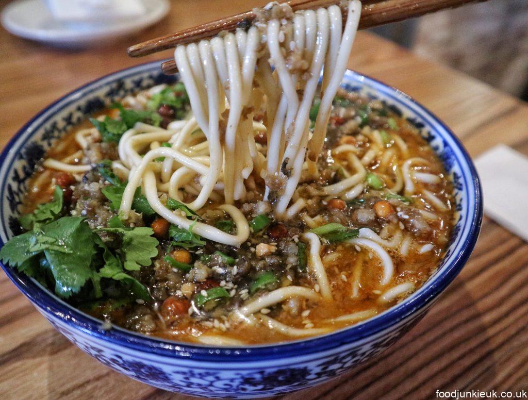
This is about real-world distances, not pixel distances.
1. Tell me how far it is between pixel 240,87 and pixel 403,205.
4 inches.
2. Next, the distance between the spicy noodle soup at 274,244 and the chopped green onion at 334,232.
1 inch.
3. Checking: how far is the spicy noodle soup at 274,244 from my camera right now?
8 inches.
